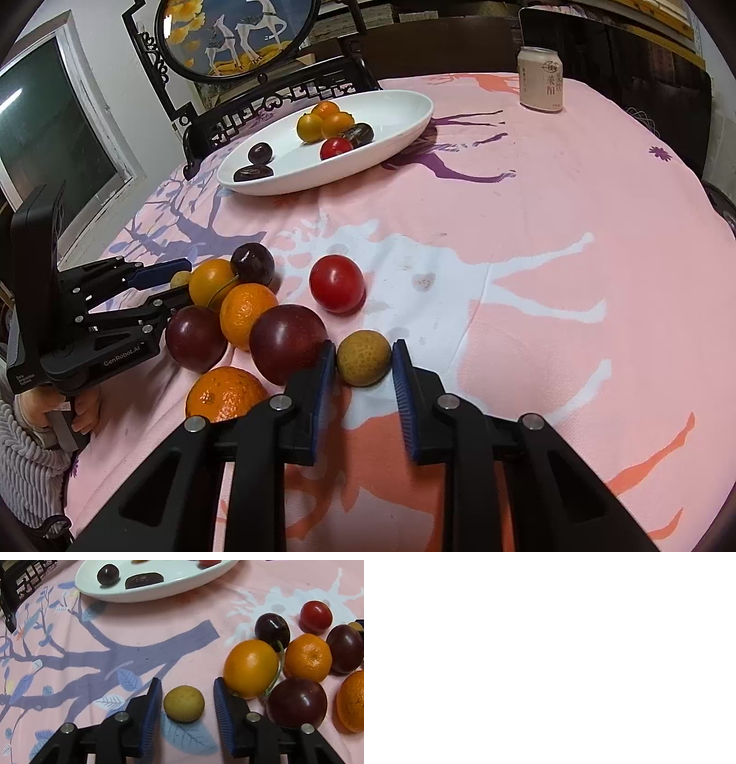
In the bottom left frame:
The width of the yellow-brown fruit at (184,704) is 1.0 inches.
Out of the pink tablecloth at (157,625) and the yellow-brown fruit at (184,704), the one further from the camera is the pink tablecloth.
